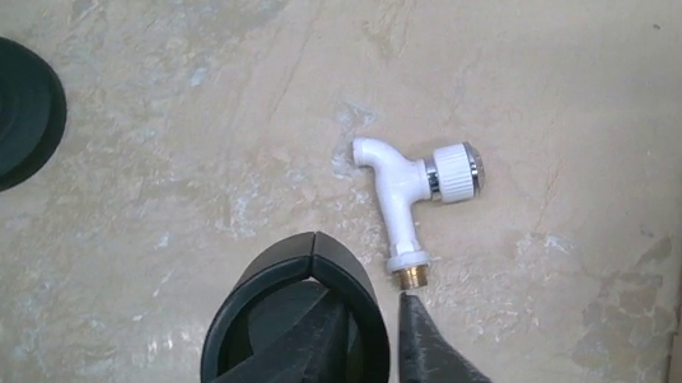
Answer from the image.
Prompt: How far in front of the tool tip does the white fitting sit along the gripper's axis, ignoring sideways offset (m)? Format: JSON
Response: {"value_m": 0.175}

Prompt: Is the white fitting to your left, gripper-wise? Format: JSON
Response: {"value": false}

